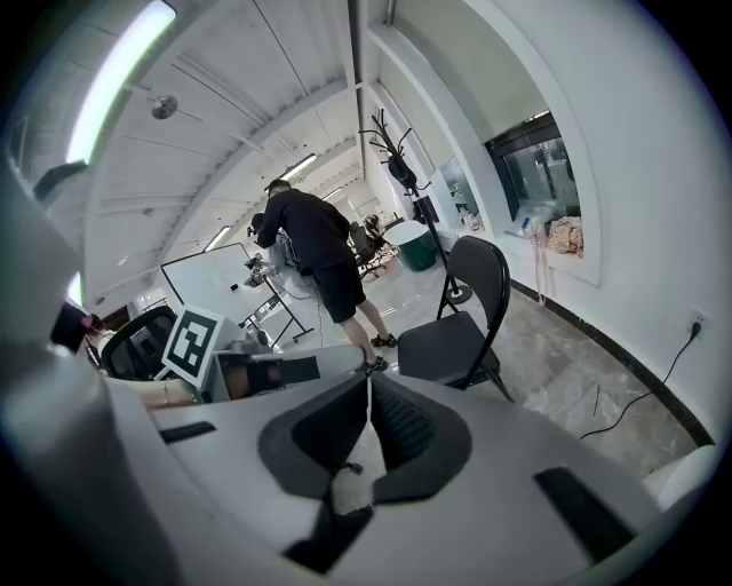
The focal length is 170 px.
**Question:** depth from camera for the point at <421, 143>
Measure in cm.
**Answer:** 161.3

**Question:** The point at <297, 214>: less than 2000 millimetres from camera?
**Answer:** yes

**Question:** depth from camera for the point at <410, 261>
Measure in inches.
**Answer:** 99.7

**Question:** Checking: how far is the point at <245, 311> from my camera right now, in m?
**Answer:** 1.665

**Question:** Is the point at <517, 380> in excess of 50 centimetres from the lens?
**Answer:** yes

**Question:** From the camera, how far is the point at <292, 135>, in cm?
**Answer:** 207.2

